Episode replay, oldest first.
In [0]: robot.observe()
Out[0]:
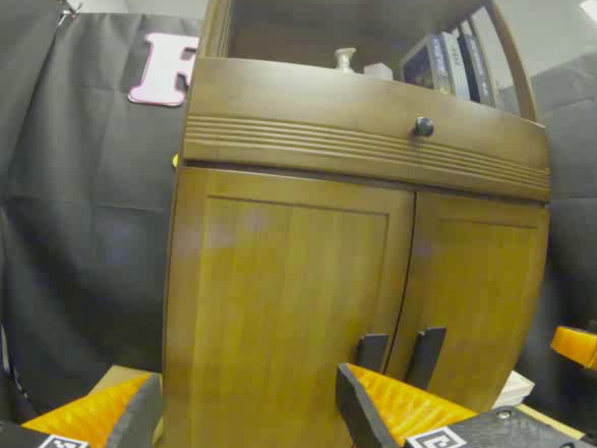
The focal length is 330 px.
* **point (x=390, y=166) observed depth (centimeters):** 36
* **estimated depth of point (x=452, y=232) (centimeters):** 38
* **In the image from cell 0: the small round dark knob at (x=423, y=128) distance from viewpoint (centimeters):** 37
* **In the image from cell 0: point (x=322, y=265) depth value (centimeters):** 35
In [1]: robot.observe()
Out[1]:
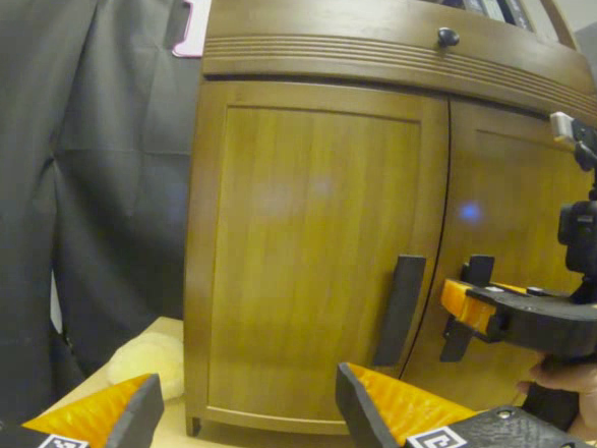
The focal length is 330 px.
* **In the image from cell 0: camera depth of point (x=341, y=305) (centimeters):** 35
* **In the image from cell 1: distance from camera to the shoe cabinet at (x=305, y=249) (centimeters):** 34
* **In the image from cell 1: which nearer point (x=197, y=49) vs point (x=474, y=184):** point (x=474, y=184)
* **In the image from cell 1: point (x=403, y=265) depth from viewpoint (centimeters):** 31
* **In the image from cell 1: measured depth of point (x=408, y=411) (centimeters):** 10
